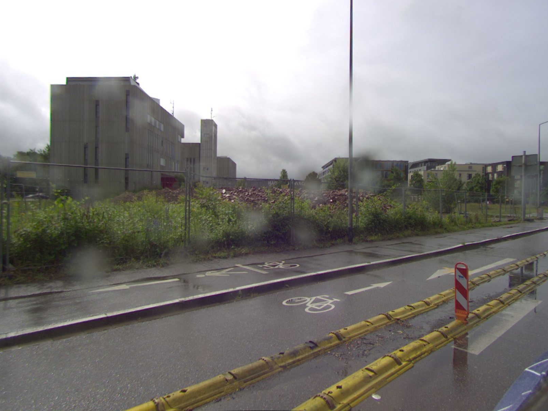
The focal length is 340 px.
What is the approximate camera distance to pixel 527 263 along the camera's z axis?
8.89m

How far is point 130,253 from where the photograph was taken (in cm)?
725

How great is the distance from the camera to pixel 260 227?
32.2ft

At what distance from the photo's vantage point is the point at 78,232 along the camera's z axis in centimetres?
646

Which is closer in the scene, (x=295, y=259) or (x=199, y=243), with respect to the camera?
(x=199, y=243)

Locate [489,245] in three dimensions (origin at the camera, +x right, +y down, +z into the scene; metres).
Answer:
(8.22, 1.46, 13.26)

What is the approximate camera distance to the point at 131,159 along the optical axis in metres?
69.0

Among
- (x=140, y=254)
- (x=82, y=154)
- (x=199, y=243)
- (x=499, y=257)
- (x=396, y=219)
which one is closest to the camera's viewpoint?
(x=140, y=254)

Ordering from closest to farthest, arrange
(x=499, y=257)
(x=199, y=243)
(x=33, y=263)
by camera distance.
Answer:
(x=33, y=263)
(x=199, y=243)
(x=499, y=257)

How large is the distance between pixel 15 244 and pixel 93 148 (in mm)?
72210

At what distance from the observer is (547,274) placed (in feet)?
23.4

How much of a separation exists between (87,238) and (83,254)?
313 millimetres

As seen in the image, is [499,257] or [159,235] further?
[499,257]

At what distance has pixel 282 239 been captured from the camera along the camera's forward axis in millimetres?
10514

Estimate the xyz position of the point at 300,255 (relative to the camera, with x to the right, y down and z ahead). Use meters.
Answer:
(0.69, 1.25, 8.91)

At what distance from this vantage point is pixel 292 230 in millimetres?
10317

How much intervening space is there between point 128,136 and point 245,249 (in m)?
68.5

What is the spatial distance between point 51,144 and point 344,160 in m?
59.4

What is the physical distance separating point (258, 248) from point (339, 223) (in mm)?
3949

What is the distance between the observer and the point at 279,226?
10.0 meters

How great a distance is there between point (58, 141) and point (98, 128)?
900 cm

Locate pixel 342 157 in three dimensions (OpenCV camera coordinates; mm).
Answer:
(12202, -8313, 61059)

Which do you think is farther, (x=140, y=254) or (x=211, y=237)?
(x=211, y=237)
